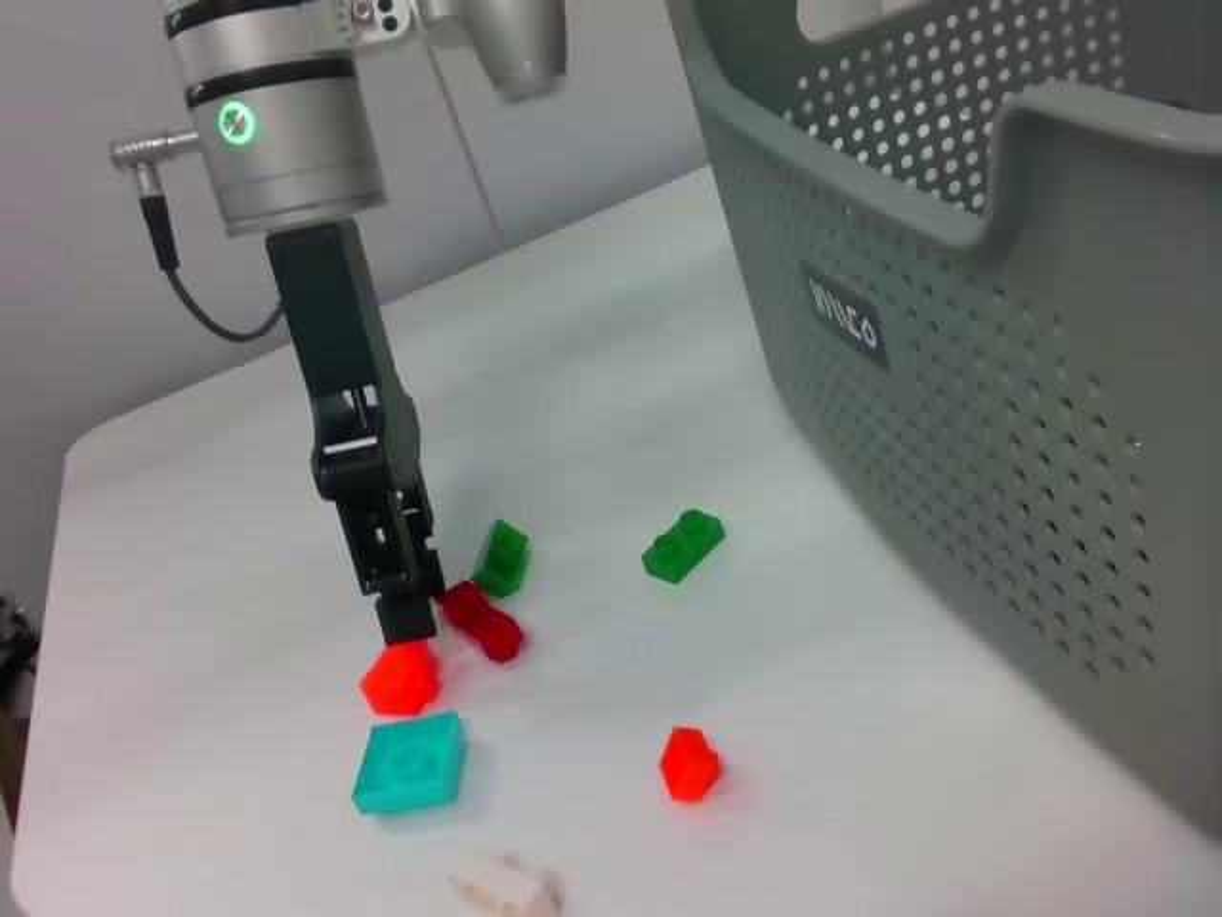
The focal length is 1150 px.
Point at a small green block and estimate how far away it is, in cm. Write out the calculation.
Location: (501, 554)
Opposite edges: (479, 552), (526, 568)
Span in the image = sqrt((526 - 479)^2 + (568 - 552)^2) = 50 px
Real span: about 2.1 cm
Distance from the camera = focal length * real span / span in the image = 1150 * 2.1 / 50 = 48.3 cm
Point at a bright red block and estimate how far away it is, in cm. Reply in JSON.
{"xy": [398, 677], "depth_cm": 42.1}
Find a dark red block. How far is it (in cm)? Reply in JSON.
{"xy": [482, 623], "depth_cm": 43.4}
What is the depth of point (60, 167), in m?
0.692
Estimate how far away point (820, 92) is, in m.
0.493
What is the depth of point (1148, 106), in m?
0.189
